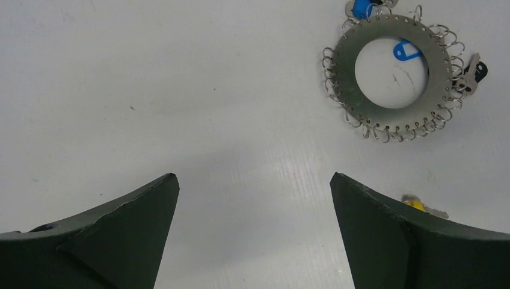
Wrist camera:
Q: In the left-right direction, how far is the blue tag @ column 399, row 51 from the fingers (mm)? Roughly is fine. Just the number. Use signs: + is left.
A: -167
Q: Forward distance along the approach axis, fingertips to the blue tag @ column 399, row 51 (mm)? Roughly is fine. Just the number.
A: 202
